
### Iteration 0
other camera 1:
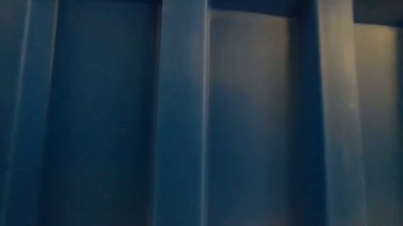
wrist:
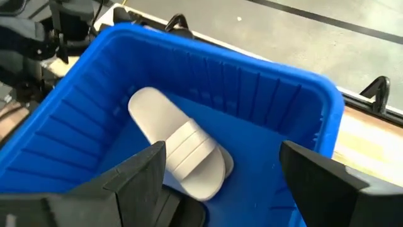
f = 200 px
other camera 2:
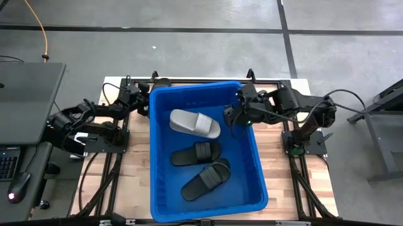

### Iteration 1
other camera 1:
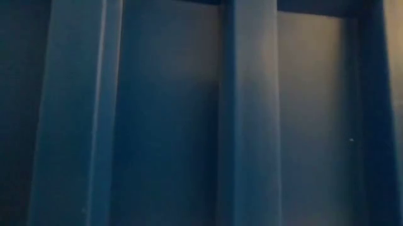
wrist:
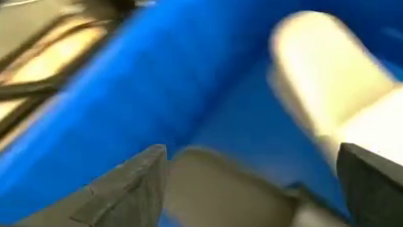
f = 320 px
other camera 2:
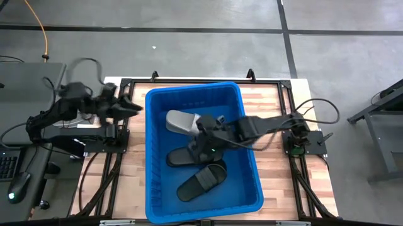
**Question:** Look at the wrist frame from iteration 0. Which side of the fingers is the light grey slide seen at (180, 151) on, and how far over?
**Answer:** Left by 1.8 inches

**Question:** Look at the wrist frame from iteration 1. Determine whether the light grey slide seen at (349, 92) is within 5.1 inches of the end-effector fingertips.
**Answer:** Nope

